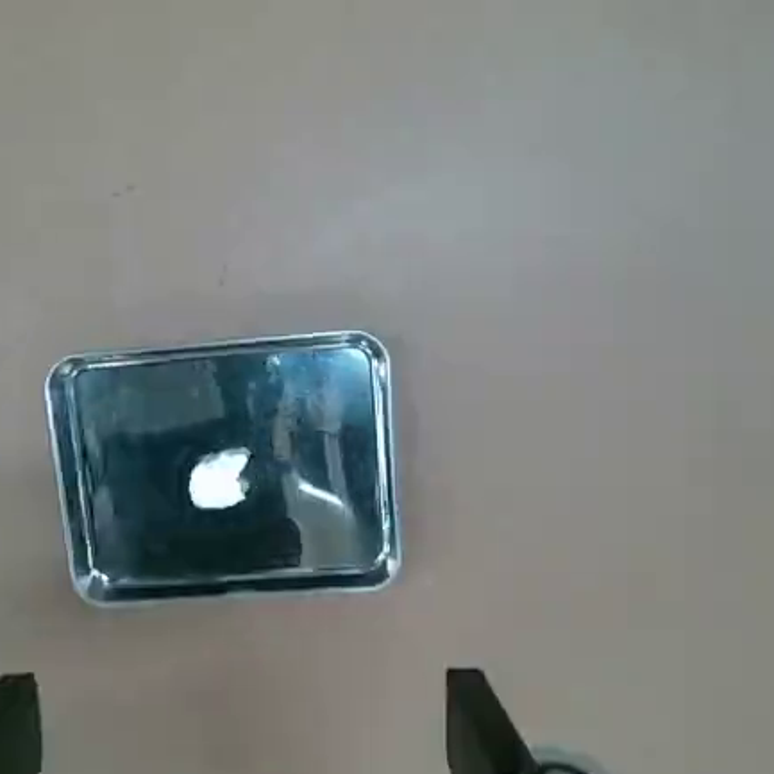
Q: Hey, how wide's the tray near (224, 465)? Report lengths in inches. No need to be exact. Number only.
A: 11
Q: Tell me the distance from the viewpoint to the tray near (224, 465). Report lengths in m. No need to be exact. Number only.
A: 0.55
